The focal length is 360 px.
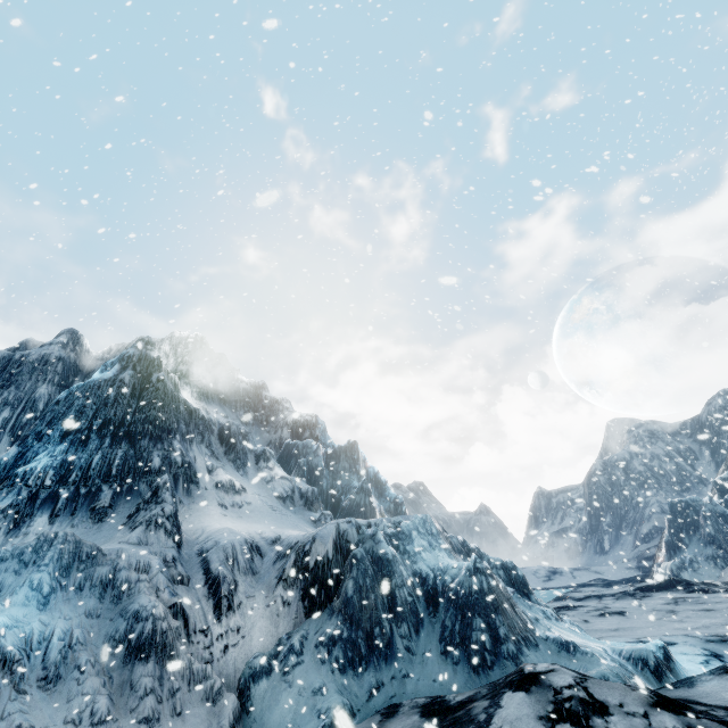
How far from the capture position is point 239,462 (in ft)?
90.7

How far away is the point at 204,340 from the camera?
41.9 metres

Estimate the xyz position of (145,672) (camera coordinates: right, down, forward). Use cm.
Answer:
(-489, 690, 813)

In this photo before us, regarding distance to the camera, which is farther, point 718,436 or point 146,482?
point 718,436

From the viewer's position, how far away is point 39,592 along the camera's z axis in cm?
850

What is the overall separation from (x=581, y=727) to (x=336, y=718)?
5432 mm

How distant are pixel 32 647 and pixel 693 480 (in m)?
93.9

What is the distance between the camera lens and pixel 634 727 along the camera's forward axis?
5844 mm

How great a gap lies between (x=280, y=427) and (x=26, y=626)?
96.5 ft

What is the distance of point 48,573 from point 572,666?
13416 millimetres

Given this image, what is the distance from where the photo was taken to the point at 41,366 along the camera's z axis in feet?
98.2

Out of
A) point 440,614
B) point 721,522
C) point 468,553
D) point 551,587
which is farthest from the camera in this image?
point 551,587

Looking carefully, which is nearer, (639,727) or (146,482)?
(639,727)

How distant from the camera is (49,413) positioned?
2041 cm

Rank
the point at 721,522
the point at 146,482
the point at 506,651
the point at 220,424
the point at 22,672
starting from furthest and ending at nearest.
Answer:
the point at 721,522, the point at 220,424, the point at 146,482, the point at 506,651, the point at 22,672

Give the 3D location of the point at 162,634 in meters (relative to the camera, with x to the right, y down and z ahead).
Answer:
(-4.88, 6.53, 8.80)

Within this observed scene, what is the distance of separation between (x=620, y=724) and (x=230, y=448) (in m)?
26.5

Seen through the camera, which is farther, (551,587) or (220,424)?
(551,587)

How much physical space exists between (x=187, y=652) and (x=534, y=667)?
842 cm

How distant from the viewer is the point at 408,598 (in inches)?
468

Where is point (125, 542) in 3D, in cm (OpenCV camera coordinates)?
(-800, 598, 1223)

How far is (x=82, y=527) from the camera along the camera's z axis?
625 inches

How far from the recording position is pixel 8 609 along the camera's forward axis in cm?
800
